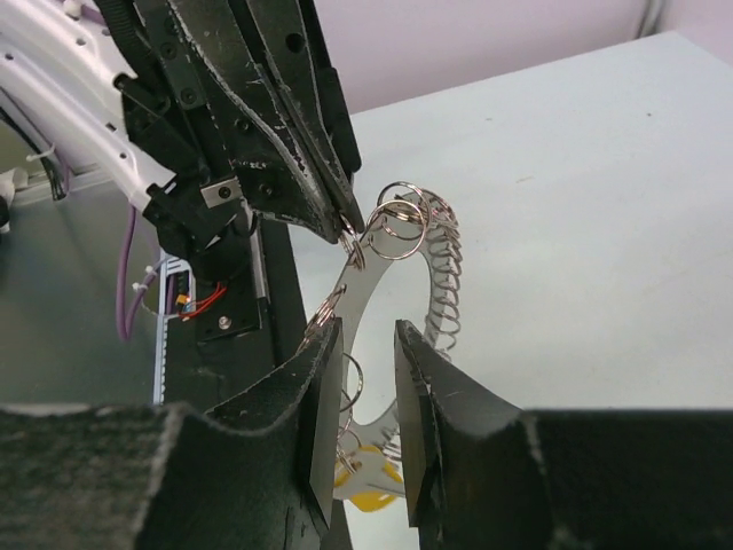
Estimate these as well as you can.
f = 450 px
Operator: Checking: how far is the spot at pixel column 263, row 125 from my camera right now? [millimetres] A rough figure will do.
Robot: approx. 165 mm
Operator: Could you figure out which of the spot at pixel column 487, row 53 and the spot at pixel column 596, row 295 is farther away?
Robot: the spot at pixel column 487, row 53
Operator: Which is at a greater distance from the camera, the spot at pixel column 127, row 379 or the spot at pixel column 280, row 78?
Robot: the spot at pixel column 127, row 379
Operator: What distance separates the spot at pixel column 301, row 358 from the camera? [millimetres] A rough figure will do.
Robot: approx. 106 mm
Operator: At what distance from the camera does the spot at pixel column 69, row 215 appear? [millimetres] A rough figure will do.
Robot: approx. 664 mm
